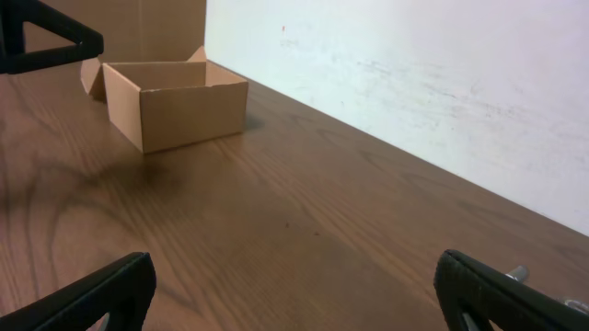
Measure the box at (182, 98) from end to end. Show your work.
True size ≈ 23.3 cm
Edge pixels: (109, 110), (247, 88)
Size in the image = √((247 − 109)² + (110 − 88)²) = 140 px
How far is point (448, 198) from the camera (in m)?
0.51
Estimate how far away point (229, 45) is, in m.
0.93
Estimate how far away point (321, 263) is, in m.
0.33
